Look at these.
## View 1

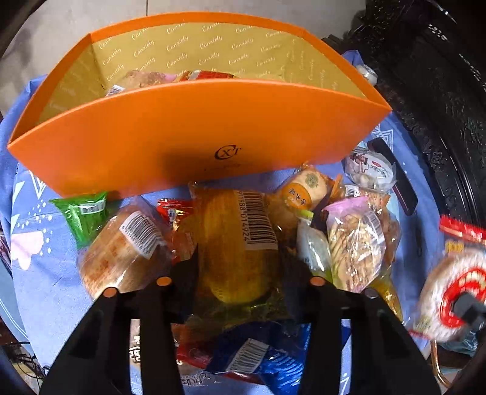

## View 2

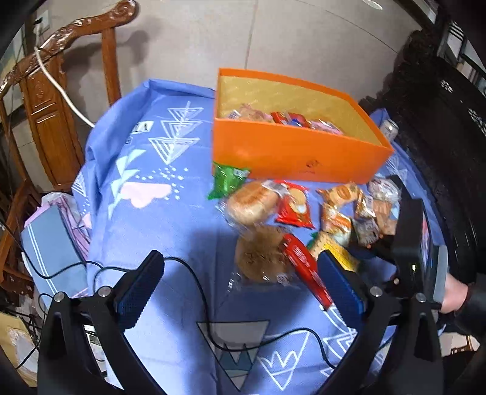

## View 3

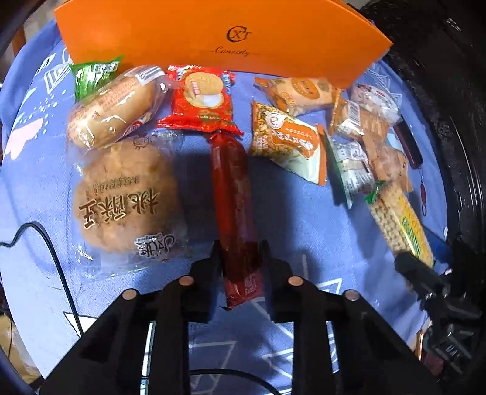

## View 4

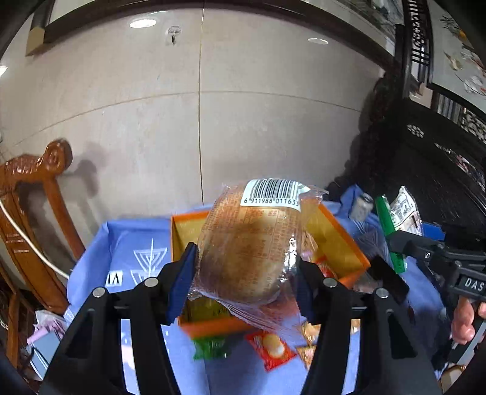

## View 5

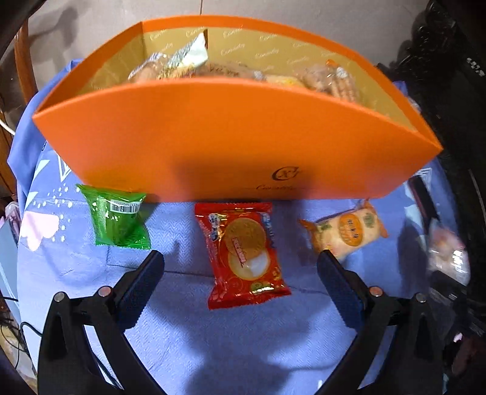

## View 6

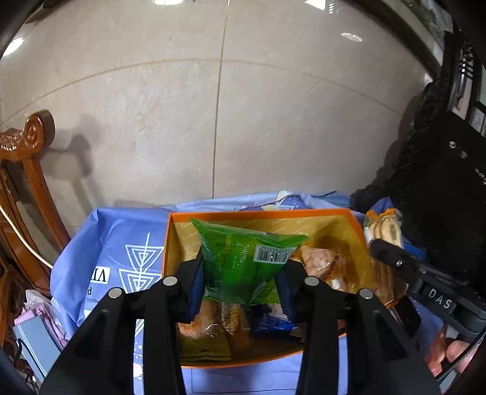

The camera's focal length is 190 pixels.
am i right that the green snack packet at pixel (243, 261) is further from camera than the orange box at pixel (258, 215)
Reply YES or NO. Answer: NO
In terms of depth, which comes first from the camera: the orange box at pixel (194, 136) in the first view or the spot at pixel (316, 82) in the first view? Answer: the orange box at pixel (194, 136) in the first view
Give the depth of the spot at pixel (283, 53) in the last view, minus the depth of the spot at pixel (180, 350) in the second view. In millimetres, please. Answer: 73 millimeters
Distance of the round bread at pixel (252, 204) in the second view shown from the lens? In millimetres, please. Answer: 235 millimeters
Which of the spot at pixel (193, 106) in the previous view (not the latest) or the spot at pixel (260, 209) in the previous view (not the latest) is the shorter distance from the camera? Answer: the spot at pixel (193, 106) in the previous view (not the latest)
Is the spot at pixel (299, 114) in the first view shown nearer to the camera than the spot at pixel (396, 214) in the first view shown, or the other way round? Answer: the spot at pixel (299, 114) in the first view shown
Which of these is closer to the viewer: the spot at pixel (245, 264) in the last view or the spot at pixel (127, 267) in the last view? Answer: the spot at pixel (245, 264) in the last view
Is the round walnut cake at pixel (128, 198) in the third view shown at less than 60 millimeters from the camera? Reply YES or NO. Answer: NO
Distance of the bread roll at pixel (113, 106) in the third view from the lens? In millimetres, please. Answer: 84 millimeters
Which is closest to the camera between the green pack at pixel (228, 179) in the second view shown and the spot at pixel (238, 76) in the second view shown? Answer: the green pack at pixel (228, 179) in the second view shown
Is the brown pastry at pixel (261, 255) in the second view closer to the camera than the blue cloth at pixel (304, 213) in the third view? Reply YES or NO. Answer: NO
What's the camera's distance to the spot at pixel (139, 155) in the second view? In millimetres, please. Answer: 320 millimeters
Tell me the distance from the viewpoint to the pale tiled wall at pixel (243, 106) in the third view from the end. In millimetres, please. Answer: 386 millimeters
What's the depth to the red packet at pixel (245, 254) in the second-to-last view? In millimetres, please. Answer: 128 millimeters
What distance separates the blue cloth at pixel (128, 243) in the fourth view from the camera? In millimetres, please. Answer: 412 millimeters
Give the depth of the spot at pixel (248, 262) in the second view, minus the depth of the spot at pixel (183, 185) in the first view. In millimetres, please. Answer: 43 millimeters
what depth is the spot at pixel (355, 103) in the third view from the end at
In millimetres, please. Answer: 448 millimeters
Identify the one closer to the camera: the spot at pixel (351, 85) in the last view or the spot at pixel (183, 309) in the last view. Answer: the spot at pixel (183, 309) in the last view
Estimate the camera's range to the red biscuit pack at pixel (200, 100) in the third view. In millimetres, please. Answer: 123 millimeters
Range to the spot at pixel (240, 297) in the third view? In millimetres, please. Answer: 105 millimeters
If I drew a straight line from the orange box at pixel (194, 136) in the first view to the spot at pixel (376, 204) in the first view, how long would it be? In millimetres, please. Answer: 215 millimeters
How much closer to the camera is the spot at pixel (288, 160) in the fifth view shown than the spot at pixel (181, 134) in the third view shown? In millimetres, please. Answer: 23 millimeters
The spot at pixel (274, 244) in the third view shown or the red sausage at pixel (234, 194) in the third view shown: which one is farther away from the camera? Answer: the spot at pixel (274, 244) in the third view shown
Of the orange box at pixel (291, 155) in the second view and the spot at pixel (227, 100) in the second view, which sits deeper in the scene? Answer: the spot at pixel (227, 100) in the second view
